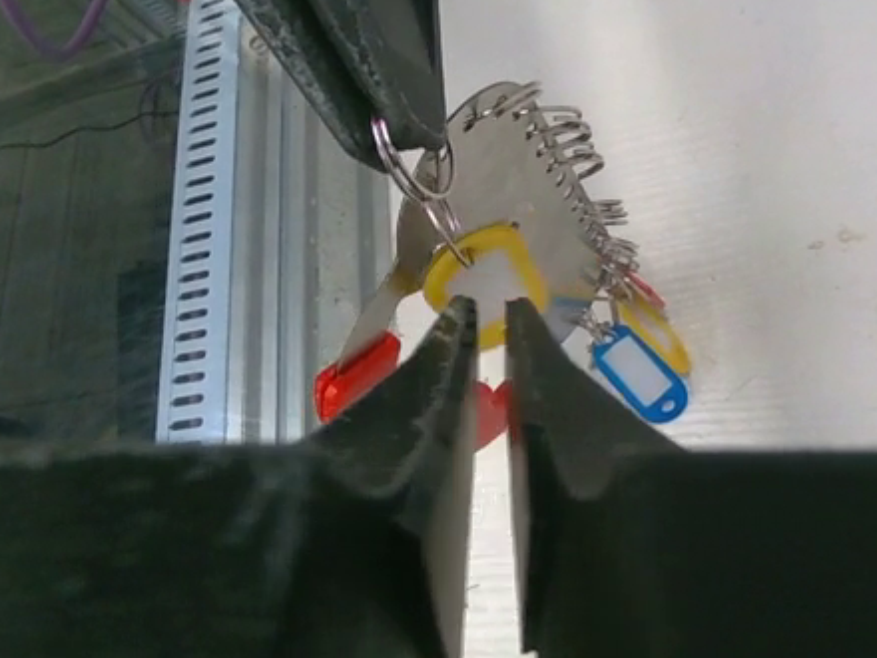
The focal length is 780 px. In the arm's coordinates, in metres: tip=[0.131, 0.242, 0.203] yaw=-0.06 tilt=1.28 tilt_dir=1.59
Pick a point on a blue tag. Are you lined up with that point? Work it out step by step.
Blue tag: at (640, 375)
Where the gripper would land, going straight down: (619, 434)
Gap right in the picture ≈ 0.012 m
Gap up in the picture ≈ 0.021 m
Picture right, in the arm's axes = (cos(yaw), sin(yaw)) = (cos(-0.06), sin(-0.06)) = (0.998, -0.060)
Picture up, in the arm's axes = (-sin(yaw), cos(yaw)) = (0.060, 0.998)
Move = gap right × picture right + gap up × picture up = 0.012 × (0.998, -0.060) + 0.021 × (0.060, 0.998) = (0.013, 0.020) m
Target = tip + move = (0.131, 0.242) + (0.013, 0.020) = (0.144, 0.262) m
Length of the move = √(0.013² + 0.020²) = 0.024 m
Lined up (within 0.02 m)? 0.024 ≥ 0.02, so no
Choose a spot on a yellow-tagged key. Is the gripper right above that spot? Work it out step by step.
Yellow-tagged key: at (453, 278)
Where the gripper would land, going straight down: (619, 434)
Gap right in the picture ≈ -0.008 m
Gap up in the picture ≈ 0.008 m
Picture right, in the arm's axes = (cos(yaw), sin(yaw)) = (cos(-0.06), sin(-0.06)) = (0.998, -0.060)
Picture up, in the arm's axes = (-sin(yaw), cos(yaw)) = (0.060, 0.998)
Move = gap right × picture right + gap up × picture up = -0.008 × (0.998, -0.060) + 0.008 × (0.060, 0.998) = (-0.008, 0.008) m
Target = tip + move = (0.131, 0.242) + (-0.008, 0.008) = (0.123, 0.250) m
Length of the move = √((-0.008)² + 0.008²) = 0.011 m
Lined up (within 0.02 m)? 0.011 < 0.02, so yes
